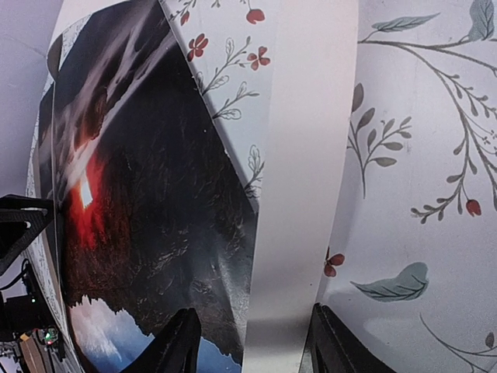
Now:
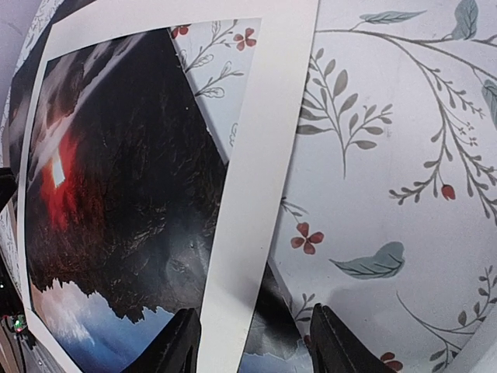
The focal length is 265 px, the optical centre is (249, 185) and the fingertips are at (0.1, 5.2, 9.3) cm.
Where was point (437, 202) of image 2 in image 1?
[462, 219]
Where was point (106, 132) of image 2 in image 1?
[130, 155]
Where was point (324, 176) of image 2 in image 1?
[344, 196]
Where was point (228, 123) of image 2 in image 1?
[246, 145]
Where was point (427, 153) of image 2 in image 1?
[450, 167]
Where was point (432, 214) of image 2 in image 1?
[456, 232]
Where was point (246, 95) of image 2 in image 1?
[264, 117]
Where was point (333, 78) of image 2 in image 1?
[349, 94]
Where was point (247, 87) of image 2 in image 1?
[264, 109]
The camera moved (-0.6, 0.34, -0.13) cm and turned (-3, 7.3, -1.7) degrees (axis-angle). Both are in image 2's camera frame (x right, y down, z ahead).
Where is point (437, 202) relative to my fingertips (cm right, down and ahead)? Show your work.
Same point in image 1: (462, 219)
Lens distortion: too large to triangulate
Estimated depth: about 7.9 cm
Right of the camera: about 6.8 cm
Down from the camera: about 0.6 cm
From the fingertips = (right, down, depth) - fingertips = (6.8, 0.6, 7.9) - (0.1, 5.2, 9.3) = (6.7, -4.6, -1.4) cm
If I closed now, would that point be between the fingertips? no
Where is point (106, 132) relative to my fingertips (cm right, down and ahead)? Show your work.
Same point in image 1: (130, 155)
Lens distortion: too large to triangulate
Estimated depth: about 15.0 cm
Right of the camera: about -9.1 cm
Down from the camera: about -3.4 cm
From the fingertips = (right, down, depth) - fingertips = (-9.1, -3.4, 15.0) - (0.1, 5.2, 9.3) = (-9.2, -8.6, 5.7) cm
If I closed now, would that point be between the fingertips? no
